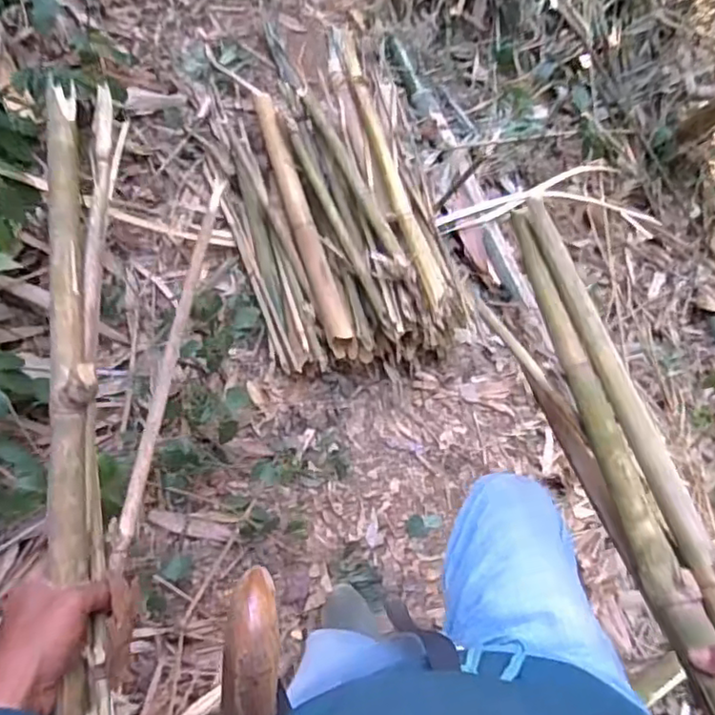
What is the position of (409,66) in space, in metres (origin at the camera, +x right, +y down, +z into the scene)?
(0.155, -0.867, 1.847)

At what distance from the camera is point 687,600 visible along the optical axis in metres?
0.505

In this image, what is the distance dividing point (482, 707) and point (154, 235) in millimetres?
1274

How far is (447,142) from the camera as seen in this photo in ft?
5.784

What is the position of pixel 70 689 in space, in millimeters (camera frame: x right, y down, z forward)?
(-212, 245, 458)

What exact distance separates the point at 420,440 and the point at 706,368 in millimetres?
1139

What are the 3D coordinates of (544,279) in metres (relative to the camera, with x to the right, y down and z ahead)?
(0.225, -0.093, 0.747)

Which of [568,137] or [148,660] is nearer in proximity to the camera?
[148,660]

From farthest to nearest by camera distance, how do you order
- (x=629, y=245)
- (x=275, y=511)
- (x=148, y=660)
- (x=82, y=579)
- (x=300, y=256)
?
(x=629, y=245), (x=300, y=256), (x=275, y=511), (x=148, y=660), (x=82, y=579)

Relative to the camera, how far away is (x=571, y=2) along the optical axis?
84.16 inches

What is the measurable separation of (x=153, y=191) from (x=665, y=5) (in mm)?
2076

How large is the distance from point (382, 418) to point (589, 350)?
0.785m

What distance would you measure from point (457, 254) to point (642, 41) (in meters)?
1.358

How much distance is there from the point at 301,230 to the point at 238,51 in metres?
0.657

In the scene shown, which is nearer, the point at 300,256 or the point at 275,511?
the point at 275,511

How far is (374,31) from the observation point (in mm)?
1849

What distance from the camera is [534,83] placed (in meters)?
2.108

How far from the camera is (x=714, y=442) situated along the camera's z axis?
1563mm

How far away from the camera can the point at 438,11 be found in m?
1.943

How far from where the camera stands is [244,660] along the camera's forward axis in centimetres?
38.0

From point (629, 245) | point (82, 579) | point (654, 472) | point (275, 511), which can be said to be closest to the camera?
point (82, 579)

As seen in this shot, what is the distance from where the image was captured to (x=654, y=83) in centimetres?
233.8

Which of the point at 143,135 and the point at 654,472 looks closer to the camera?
the point at 654,472
